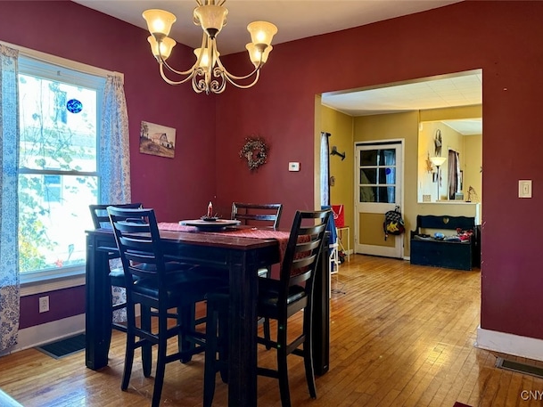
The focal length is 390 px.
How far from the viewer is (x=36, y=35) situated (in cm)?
290

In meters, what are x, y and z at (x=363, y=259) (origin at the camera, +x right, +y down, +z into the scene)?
(1.56, 0.96, 6.69)

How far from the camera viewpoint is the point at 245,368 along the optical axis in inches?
73.3

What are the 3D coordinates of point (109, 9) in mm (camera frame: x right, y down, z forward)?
(-1352, -1619, 3282)

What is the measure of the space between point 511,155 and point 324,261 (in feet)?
5.40

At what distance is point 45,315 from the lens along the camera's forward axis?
3.02 meters

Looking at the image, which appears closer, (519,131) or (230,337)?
(230,337)

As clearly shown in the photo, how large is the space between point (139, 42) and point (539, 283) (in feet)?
12.6

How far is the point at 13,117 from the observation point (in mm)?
2743

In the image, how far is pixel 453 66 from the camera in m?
3.12

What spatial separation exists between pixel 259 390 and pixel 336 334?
3.56ft

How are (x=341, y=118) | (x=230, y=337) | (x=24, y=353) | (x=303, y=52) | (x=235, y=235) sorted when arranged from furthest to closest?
1. (x=341, y=118)
2. (x=303, y=52)
3. (x=24, y=353)
4. (x=235, y=235)
5. (x=230, y=337)

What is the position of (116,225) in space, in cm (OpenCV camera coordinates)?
(-84, 12, 214)

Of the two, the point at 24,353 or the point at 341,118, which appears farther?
the point at 341,118

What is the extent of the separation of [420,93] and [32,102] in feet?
15.3

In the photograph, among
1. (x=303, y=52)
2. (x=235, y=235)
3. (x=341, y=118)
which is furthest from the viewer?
(x=341, y=118)

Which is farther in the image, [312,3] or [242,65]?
[242,65]

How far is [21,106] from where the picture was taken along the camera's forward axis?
9.49ft

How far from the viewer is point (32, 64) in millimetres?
2907

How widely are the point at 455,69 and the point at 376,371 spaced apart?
92.7 inches

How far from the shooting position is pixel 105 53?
3.39 m

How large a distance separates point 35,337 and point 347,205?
17.4 ft

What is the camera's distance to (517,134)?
285cm
